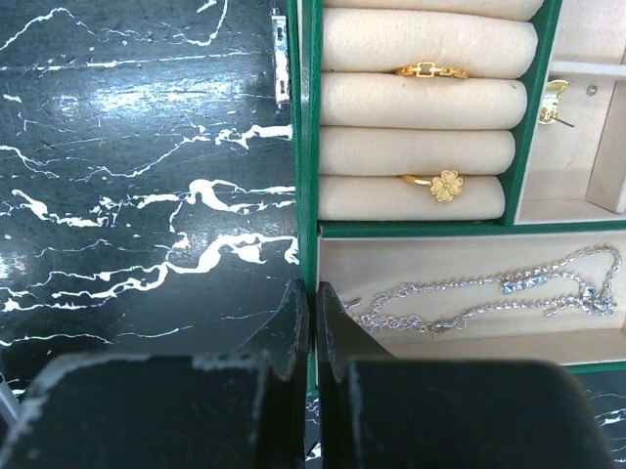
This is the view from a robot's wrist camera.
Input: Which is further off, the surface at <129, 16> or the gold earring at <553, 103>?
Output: The surface at <129, 16>
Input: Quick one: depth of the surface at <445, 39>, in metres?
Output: 0.103 metres
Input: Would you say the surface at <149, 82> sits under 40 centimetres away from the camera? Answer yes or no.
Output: Yes
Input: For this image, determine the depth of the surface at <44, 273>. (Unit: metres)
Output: 0.249 metres
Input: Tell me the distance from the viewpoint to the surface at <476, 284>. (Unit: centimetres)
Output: 15.5 centimetres
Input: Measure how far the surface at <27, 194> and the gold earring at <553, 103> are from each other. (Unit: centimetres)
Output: 27.1 centimetres
